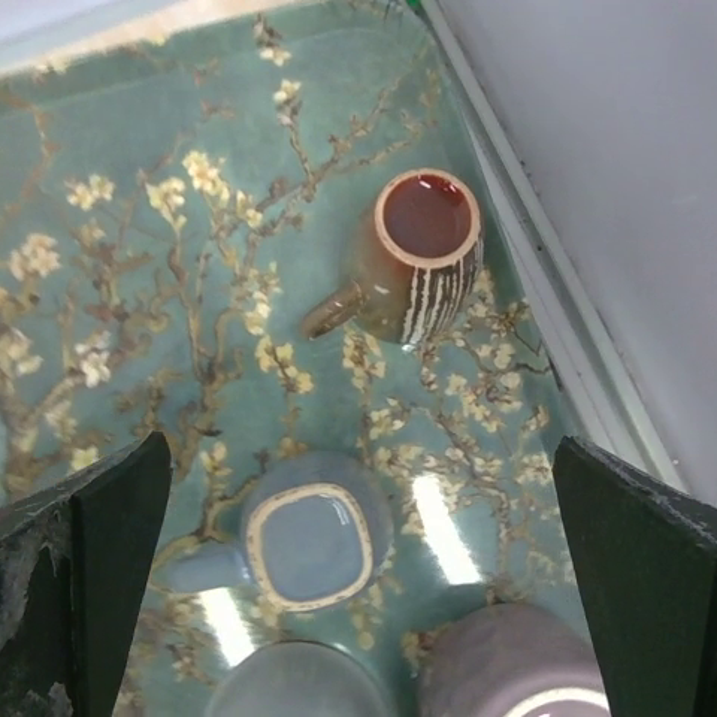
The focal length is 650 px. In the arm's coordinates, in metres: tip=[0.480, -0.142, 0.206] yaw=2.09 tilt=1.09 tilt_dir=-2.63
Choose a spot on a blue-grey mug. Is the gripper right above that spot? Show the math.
Blue-grey mug: pixel (311, 545)
Where the gripper would land: (364, 482)
Offset right in the picture ≈ -0.018 m
Offset up in the picture ≈ -0.026 m
Picture right, in the arm's axes = (cos(yaw), sin(yaw)) = (cos(2.09), sin(2.09)) = (-0.496, 0.868)
Picture up, in the arm's axes = (-sin(yaw), cos(yaw)) = (-0.868, -0.496)
Move = offset right × picture right + offset up × picture up = -0.018 × (-0.496, 0.868) + (-0.026) × (-0.868, -0.496) = (0.031, -0.003) m
New position = tip + move = (0.480, -0.142) + (0.031, -0.003) = (0.511, -0.145) m
Distance to move = √(0.031² + (-0.003)²) = 0.031 m
Lined up (within 0.02 m)? 0.031 ≥ 0.02, so no
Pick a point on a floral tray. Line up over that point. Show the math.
Floral tray: pixel (112, 200)
Where the gripper would land: (364, 482)
Offset right in the picture ≈ -0.134 m
Offset up in the picture ≈ 0.143 m
Picture right, in the arm's axes = (cos(yaw), sin(yaw)) = (cos(2.09), sin(2.09)) = (-0.496, 0.868)
Picture up, in the arm's axes = (-sin(yaw), cos(yaw)) = (-0.868, -0.496)
Move = offset right × picture right + offset up × picture up = -0.134 × (-0.496, 0.868) + 0.143 × (-0.868, -0.496) = (-0.058, -0.187) m
New position = tip + move = (0.480, -0.142) + (-0.058, -0.187) = (0.422, -0.329) m
Distance to move = √((-0.058)² + (-0.187)²) = 0.196 m
Lined up before moving (within 0.02 m)? 0.196 ≥ 0.02, so no
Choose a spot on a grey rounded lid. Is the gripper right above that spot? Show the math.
Grey rounded lid: pixel (298, 680)
Where the gripper would land: (364, 482)
Offset right in the picture ≈ -0.029 m
Offset up in the picture ≈ -0.092 m
Picture right, in the arm's axes = (cos(yaw), sin(yaw)) = (cos(2.09), sin(2.09)) = (-0.496, 0.868)
Picture up, in the arm's axes = (-sin(yaw), cos(yaw)) = (-0.868, -0.496)
Move = offset right × picture right + offset up × picture up = -0.029 × (-0.496, 0.868) + (-0.092) × (-0.868, -0.496) = (0.094, 0.020) m
New position = tip + move = (0.480, -0.142) + (0.094, 0.020) = (0.574, -0.122) m
Distance to move = √(0.094² + 0.020²) = 0.096 m
Lined up (within 0.02 m)? 0.096 ≥ 0.02, so no
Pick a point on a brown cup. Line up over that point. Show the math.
Brown cup: pixel (417, 250)
Where the gripper would land: (364, 482)
Offset right in the picture ≈ 0.019 m
Offset up in the picture ≈ 0.084 m
Picture right, in the arm's axes = (cos(yaw), sin(yaw)) = (cos(2.09), sin(2.09)) = (-0.496, 0.868)
Picture up, in the arm's axes = (-sin(yaw), cos(yaw)) = (-0.868, -0.496)
Move = offset right × picture right + offset up × picture up = 0.019 × (-0.496, 0.868) + 0.084 × (-0.868, -0.496) = (-0.082, -0.025) m
New position = tip + move = (0.480, -0.142) + (-0.082, -0.025) = (0.398, -0.167) m
Distance to move = √((-0.082)² + (-0.025)²) = 0.086 m
Lined up before moving (within 0.02 m)? 0.086 ≥ 0.02, so no
